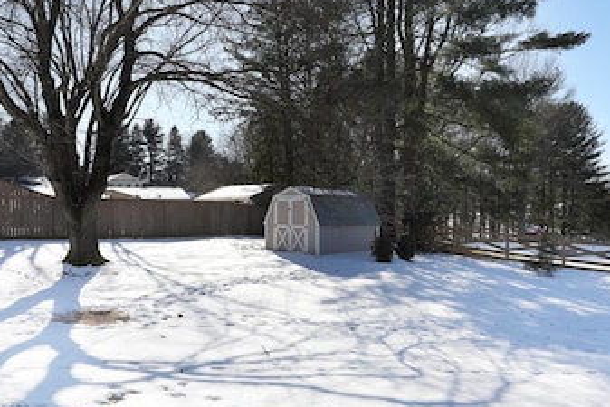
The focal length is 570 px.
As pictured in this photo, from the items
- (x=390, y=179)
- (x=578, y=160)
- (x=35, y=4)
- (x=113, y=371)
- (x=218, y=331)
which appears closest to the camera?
(x=113, y=371)

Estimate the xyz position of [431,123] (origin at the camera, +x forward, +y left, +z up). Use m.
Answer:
(17.33, -3.90, 2.43)

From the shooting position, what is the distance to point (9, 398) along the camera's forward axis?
4.49 m

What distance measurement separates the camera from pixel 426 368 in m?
5.98

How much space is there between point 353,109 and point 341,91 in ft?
2.52

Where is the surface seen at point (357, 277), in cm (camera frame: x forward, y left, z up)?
(1420, -134, -188)

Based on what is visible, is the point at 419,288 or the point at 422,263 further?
the point at 422,263

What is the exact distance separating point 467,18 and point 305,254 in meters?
8.85

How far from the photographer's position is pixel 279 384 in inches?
203

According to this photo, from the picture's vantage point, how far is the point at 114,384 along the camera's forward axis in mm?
5002

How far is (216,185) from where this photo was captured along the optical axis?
50.4 metres

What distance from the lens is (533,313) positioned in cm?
985

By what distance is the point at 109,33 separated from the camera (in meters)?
11.7

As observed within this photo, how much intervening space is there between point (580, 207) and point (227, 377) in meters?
38.2

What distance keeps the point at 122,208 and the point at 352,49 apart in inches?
545

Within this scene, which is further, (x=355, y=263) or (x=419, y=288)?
(x=355, y=263)

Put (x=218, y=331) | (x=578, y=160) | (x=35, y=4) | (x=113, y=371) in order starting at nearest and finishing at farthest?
(x=113, y=371) → (x=218, y=331) → (x=35, y=4) → (x=578, y=160)

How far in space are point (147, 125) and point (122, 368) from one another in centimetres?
6713

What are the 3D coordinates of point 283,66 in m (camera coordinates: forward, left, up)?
(11.93, 0.44, 2.87)

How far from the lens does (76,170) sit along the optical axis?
12.9 m

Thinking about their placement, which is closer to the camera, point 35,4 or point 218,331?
point 218,331

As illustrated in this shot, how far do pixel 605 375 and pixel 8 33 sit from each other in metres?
13.0

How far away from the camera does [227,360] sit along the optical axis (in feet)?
19.5
